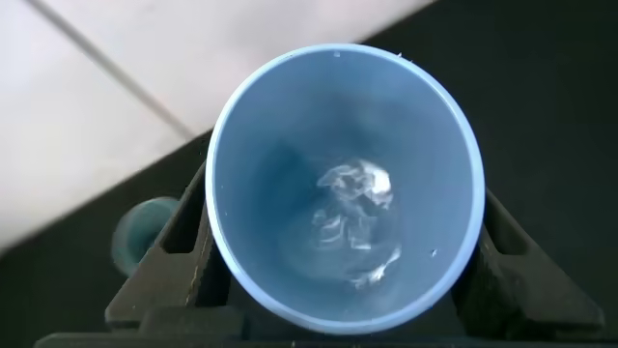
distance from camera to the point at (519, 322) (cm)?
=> 6.6 centimeters
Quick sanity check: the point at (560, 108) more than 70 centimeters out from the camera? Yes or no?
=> No
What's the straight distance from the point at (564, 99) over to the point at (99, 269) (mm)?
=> 610 millimeters
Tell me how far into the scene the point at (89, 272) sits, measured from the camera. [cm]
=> 41.4 centimeters
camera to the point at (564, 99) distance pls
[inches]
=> 13.8 inches
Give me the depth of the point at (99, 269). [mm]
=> 412 millimeters
